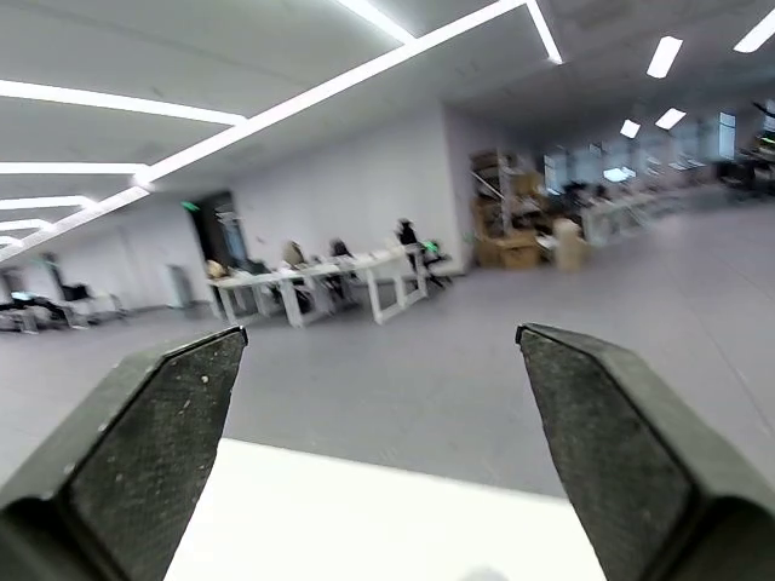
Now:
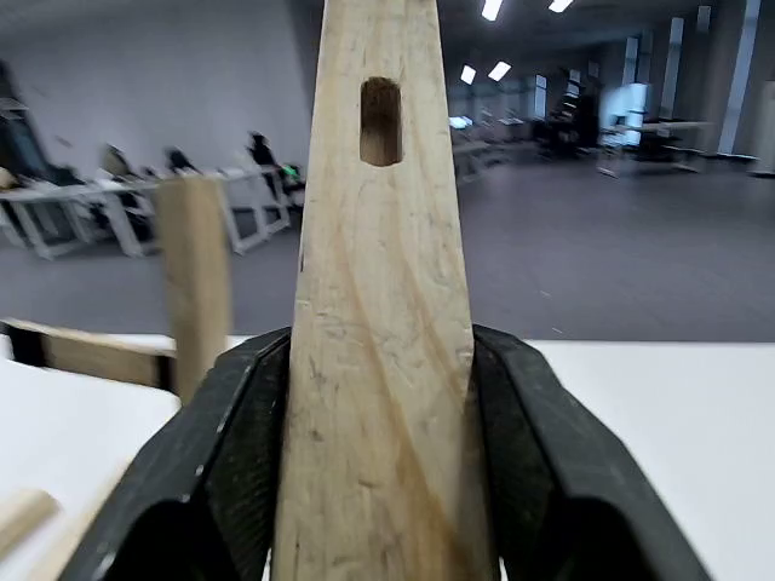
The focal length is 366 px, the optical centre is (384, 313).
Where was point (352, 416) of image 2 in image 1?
out of view
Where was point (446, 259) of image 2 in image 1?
moved
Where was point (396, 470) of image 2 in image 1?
out of view
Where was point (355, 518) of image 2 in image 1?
out of view
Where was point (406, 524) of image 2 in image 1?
out of view
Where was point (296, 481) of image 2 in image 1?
out of view
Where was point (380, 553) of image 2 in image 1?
out of view
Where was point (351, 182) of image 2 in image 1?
out of view
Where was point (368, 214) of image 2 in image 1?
out of view
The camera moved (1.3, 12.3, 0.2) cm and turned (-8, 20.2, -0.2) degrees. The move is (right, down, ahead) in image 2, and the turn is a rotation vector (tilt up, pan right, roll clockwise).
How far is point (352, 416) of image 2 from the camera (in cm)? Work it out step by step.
In image 1: out of view, so can't triangulate
Estimated depth ≈ 7.3 cm
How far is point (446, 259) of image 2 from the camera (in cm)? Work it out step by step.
In image 1: it moved, so can't triangulate
Estimated depth ≈ 8.8 cm
